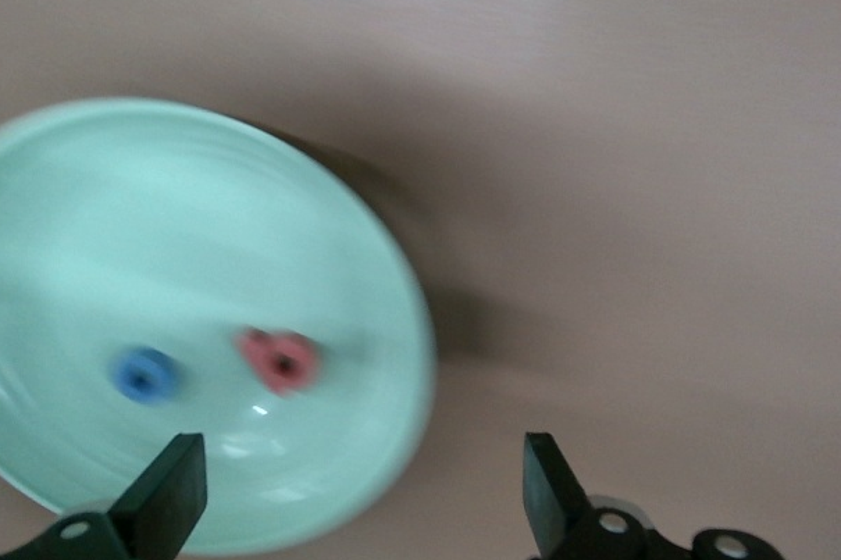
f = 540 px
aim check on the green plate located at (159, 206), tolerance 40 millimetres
No.
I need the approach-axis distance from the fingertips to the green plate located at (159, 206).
50 millimetres.
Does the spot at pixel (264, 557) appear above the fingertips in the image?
No.
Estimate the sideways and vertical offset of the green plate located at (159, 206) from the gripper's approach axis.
83 millimetres left and 71 millimetres up.
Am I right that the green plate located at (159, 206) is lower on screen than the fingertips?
No.
